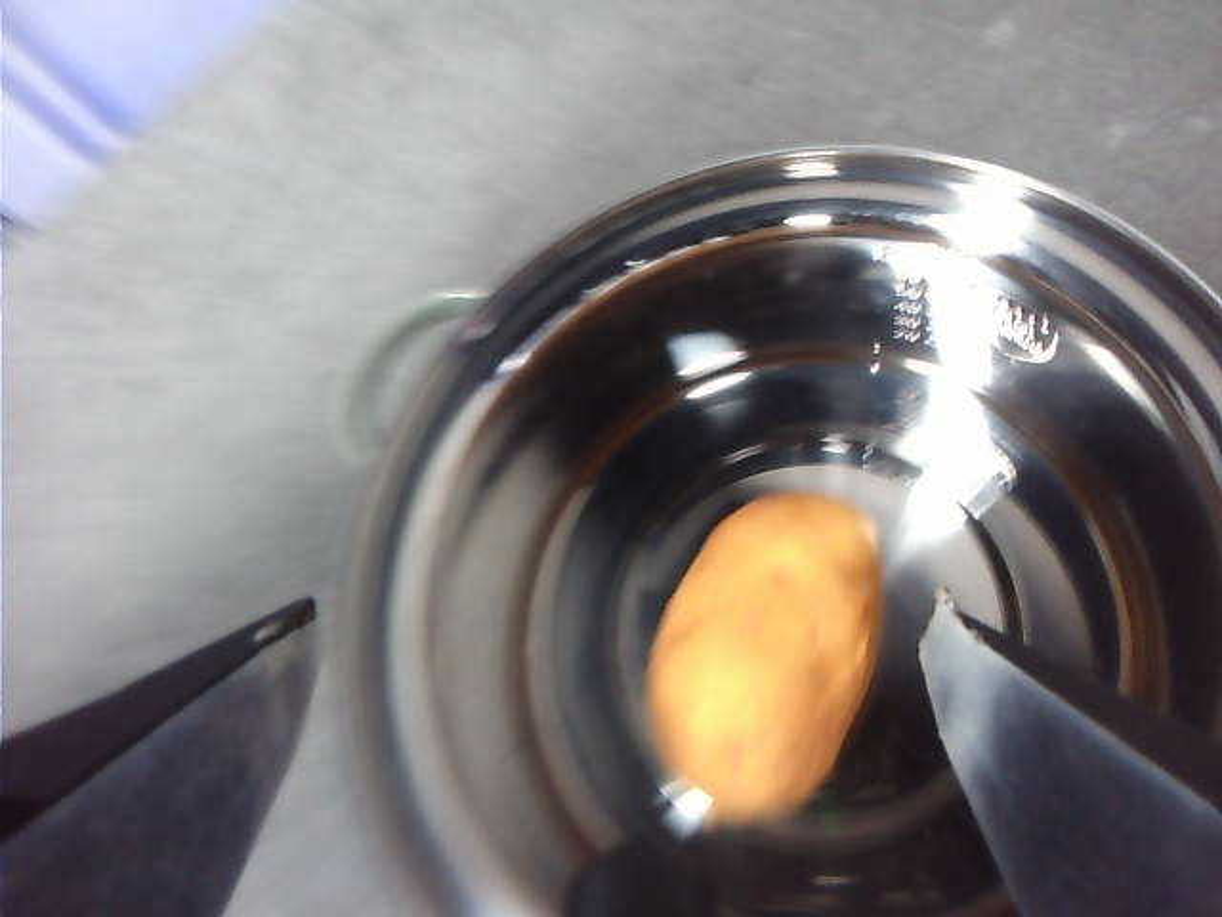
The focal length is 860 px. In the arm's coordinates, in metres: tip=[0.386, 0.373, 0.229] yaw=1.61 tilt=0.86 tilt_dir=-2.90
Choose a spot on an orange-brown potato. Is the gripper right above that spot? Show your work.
Orange-brown potato: at (764, 652)
Going straight down, the gripper lands at: (715, 731)
Gap right in the picture ≈ 0.015 m
Gap up in the picture ≈ 0.018 m
Picture right, in the arm's axes = (cos(yaw), sin(yaw)) = (cos(1.61), sin(1.61)) = (-0.039, 0.999)
Picture up, in the arm's axes = (-sin(yaw), cos(yaw)) = (-0.999, -0.039)
Move = gap right × picture right + gap up × picture up = 0.015 × (-0.039, 0.999) + 0.018 × (-0.999, -0.039) = (-0.019, 0.014) m
New position = tip + move = (0.386, 0.373) + (-0.019, 0.014) = (0.367, 0.387) m
Length of the move = √((-0.019)² + 0.014²) = 0.024 m
Lined up (within 0.02 m)? 0.024 ≥ 0.02, so no
